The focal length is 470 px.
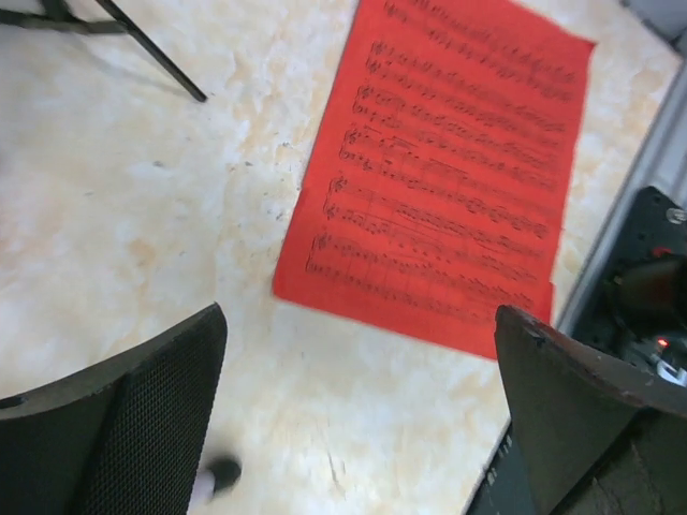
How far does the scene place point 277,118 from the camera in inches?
12.76

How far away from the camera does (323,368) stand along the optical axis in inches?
12.19

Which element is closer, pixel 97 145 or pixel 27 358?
pixel 27 358

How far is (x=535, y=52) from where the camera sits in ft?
1.272

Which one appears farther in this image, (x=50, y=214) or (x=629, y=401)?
(x=50, y=214)

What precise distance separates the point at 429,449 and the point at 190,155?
0.257 m

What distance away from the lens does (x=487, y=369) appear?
0.340 m

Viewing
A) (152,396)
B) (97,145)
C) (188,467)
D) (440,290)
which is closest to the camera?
(152,396)

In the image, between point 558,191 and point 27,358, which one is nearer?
point 27,358

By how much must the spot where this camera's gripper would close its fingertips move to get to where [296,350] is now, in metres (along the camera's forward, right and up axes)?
(0.158, -0.036, -0.042)

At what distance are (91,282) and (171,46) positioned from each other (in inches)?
6.40

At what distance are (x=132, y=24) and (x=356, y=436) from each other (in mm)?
283

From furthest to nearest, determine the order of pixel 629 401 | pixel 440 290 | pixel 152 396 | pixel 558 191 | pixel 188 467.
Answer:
pixel 558 191
pixel 440 290
pixel 188 467
pixel 152 396
pixel 629 401

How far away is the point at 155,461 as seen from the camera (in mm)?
97

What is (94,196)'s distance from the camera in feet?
0.946

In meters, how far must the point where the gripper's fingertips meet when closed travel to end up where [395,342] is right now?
0.183

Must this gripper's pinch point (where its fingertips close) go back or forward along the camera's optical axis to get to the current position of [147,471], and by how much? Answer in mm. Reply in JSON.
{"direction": "back", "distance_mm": 55}

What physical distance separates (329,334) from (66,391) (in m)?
0.236

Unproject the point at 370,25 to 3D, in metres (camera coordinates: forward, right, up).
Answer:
(0.350, 0.021, 0.177)

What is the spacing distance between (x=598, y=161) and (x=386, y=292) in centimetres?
22.7

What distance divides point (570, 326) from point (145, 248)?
12.37 inches

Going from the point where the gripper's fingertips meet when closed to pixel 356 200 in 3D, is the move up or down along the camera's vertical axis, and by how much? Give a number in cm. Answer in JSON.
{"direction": "up", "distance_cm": 6.0}

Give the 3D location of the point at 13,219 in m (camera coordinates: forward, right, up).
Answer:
(0.276, -0.193, 0.022)

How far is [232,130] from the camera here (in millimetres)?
315

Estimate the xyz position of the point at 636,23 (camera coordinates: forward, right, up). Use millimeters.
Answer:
(423, 277, 222)

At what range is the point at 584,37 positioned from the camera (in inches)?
15.93

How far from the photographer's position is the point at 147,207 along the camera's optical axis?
0.968ft
